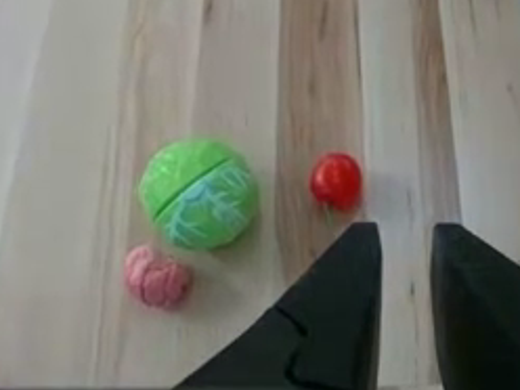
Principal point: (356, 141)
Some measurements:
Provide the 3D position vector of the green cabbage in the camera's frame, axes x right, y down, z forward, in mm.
(-68, 23, 291)
